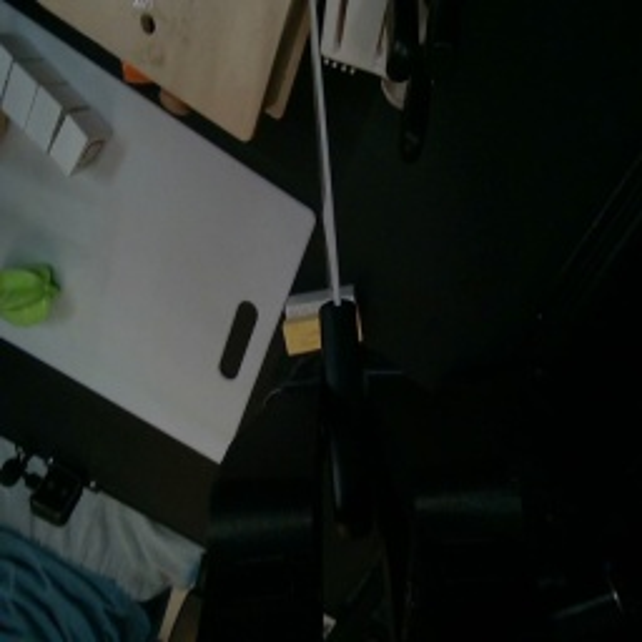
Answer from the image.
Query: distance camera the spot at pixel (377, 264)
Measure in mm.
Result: 392 mm
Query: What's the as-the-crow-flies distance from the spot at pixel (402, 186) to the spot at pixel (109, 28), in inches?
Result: 9.6 in
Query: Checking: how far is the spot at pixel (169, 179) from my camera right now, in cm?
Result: 38.0 cm
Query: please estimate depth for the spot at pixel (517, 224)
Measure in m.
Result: 0.363 m
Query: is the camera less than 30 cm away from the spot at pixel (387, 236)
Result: no
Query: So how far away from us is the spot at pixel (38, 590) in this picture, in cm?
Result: 67.5 cm
